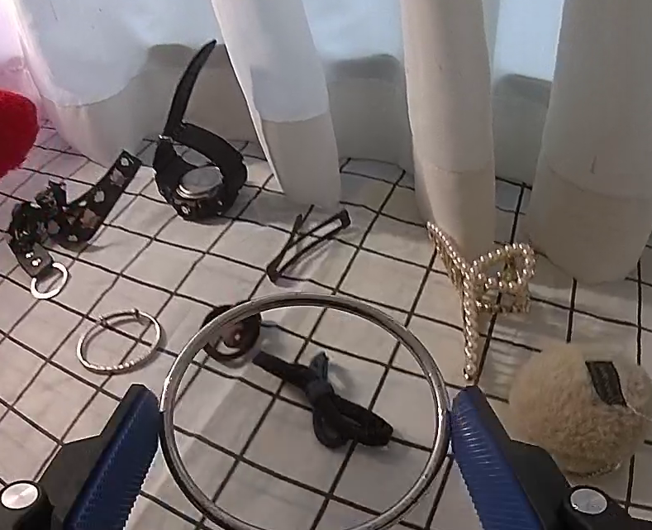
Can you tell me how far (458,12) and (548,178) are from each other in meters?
0.120

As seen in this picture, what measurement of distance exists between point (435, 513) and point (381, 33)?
0.310 m

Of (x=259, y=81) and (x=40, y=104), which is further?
(x=40, y=104)

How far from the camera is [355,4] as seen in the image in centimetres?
33.0

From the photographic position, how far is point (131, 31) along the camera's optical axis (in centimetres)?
39.4

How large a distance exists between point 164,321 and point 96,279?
0.071m

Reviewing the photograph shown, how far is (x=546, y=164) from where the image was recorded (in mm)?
277

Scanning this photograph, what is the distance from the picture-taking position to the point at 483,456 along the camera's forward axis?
93 mm

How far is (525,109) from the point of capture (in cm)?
33.5

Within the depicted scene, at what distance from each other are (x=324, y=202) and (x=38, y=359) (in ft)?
0.728

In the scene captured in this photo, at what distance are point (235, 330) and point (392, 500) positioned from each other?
0.123 metres

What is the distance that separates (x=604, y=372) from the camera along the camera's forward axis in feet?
0.677

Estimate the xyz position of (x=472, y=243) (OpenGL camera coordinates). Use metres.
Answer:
(0.089, 0.013, -0.301)

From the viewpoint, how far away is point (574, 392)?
0.201m

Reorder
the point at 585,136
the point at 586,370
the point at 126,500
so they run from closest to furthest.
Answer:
the point at 126,500
the point at 586,370
the point at 585,136

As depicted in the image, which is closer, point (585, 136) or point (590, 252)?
point (585, 136)

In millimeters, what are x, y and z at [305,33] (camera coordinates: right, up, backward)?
(-11, 141, -286)

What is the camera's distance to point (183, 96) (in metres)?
0.318

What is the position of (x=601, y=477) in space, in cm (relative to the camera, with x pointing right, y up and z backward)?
(13.7, -10.3, -20.8)

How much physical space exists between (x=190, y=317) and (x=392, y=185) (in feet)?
0.595

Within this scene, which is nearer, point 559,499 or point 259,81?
point 559,499

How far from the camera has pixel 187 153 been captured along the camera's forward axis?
1.415 ft

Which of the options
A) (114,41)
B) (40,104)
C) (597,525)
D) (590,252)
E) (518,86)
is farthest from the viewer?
(40,104)
